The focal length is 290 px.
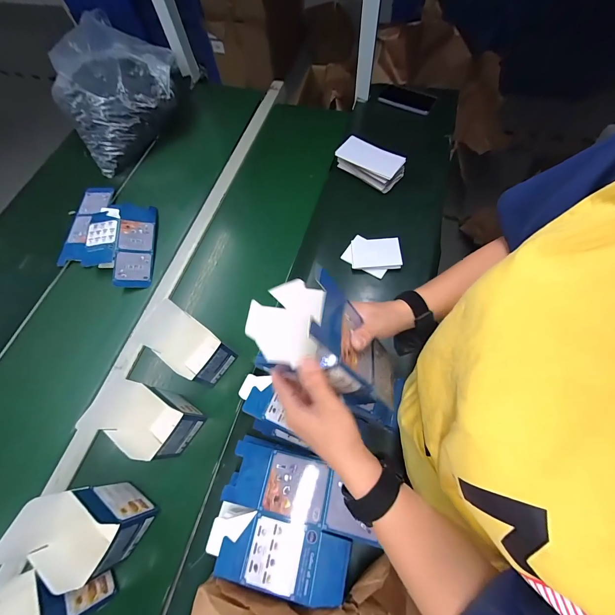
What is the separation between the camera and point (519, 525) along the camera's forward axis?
0.581ft

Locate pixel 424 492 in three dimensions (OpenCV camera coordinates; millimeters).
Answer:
(149, 237, 376)

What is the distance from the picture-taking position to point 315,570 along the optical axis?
1.233ft

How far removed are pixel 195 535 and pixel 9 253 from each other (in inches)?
30.86

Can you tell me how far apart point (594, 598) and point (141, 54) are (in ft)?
3.868

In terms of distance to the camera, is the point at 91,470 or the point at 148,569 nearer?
the point at 148,569

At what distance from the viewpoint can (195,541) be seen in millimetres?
475

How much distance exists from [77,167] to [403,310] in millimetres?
934

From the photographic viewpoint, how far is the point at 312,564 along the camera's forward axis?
380 mm

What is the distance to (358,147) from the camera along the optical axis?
0.721 m

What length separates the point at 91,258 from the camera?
2.182ft

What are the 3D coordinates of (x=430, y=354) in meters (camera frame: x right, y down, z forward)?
(0.136, 0.052, 0.326)

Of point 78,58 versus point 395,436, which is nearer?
point 395,436

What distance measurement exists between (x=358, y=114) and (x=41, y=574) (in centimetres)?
112.5

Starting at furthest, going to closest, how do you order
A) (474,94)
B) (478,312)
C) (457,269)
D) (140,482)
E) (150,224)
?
(474,94)
(150,224)
(140,482)
(457,269)
(478,312)

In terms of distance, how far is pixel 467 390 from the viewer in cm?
23.3

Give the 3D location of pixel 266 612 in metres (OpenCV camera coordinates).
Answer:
(-0.050, 0.367, 0.354)

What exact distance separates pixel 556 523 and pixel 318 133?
92.9 centimetres

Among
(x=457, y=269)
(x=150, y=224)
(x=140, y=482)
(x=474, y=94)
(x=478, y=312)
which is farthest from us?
(x=474, y=94)

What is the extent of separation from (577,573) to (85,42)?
124.7 cm

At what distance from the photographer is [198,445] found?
0.556m

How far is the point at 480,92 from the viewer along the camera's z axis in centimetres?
113.2
